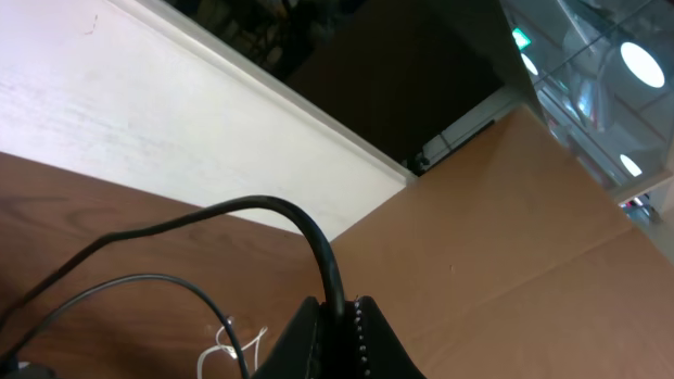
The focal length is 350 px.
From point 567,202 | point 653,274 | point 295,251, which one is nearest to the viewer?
point 653,274

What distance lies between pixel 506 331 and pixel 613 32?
2906 millimetres

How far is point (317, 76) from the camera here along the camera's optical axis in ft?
4.496

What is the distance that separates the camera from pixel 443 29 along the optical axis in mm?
1059

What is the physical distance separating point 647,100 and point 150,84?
3.456 m

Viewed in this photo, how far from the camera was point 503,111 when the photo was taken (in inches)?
40.09

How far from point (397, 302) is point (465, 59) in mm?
745

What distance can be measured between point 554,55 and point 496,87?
2643mm

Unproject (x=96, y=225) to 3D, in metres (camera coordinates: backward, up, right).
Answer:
(-0.656, -0.067, -0.451)

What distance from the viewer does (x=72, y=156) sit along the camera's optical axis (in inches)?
25.84

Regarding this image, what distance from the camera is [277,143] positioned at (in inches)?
31.57

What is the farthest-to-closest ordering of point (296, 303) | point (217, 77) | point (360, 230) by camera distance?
point (360, 230)
point (296, 303)
point (217, 77)

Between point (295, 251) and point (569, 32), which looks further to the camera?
point (569, 32)

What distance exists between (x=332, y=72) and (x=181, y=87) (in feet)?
2.520

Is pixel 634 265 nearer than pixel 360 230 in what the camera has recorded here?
Yes

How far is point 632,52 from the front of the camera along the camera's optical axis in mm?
2511

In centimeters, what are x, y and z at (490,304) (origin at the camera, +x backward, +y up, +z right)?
(-88.2, -29.0, 38.6)

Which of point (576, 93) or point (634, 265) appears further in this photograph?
point (576, 93)

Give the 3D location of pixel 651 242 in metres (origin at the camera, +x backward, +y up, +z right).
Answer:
(-0.715, -0.110, 0.649)

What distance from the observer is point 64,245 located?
594 mm

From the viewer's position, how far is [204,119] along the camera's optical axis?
686 mm

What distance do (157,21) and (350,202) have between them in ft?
2.363

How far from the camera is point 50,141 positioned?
61.9 cm
